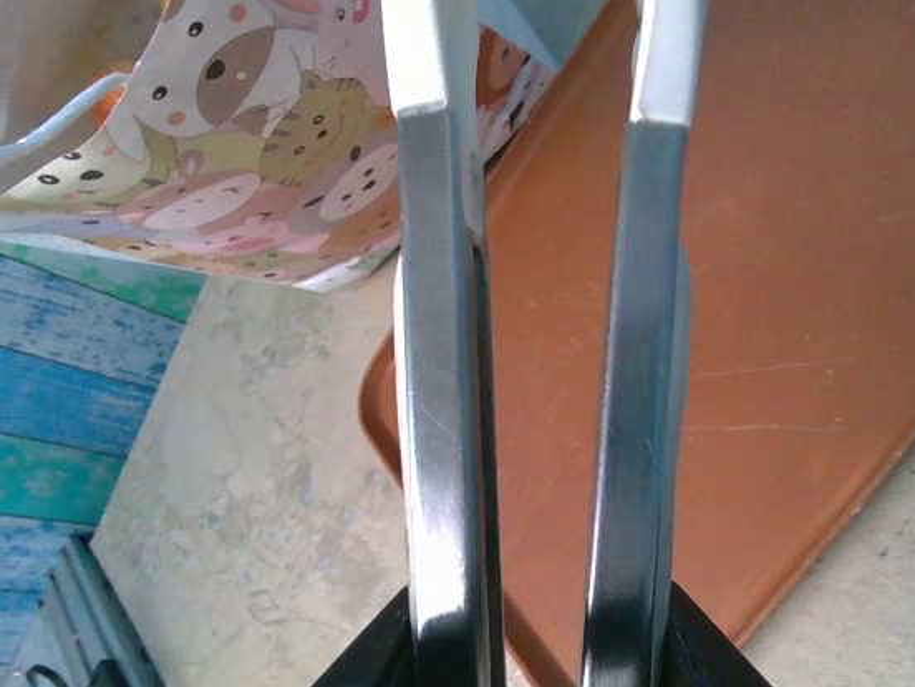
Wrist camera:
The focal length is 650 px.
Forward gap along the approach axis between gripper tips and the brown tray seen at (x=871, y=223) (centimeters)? around 17.5 centimeters
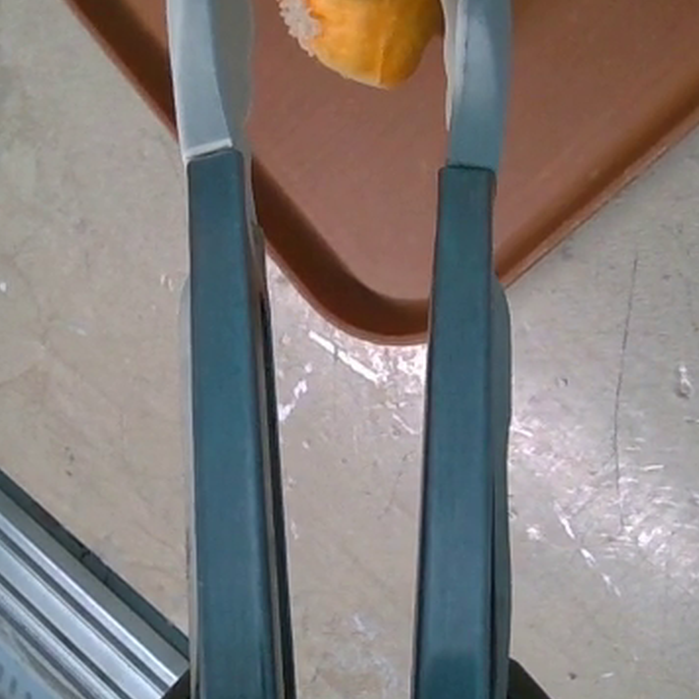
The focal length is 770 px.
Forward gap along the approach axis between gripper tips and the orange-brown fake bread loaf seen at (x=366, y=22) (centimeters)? around 10.2 centimeters
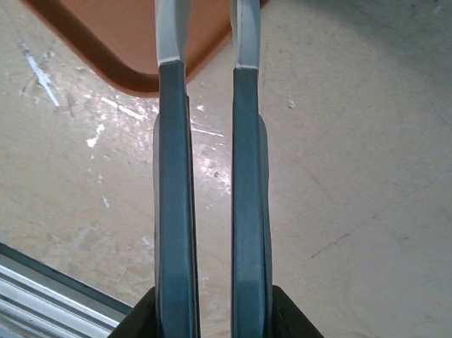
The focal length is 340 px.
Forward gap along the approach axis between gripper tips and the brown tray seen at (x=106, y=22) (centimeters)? around 12.2 centimeters
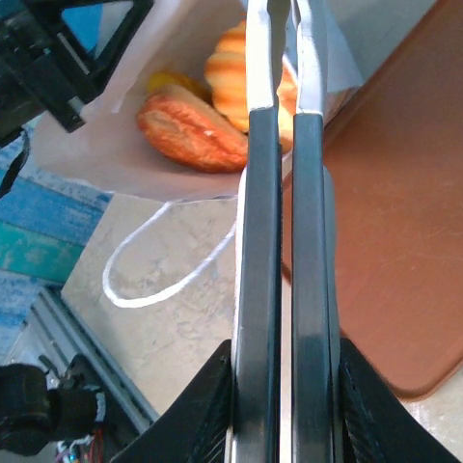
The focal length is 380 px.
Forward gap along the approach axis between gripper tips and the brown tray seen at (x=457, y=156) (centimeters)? around 27.8 centimeters
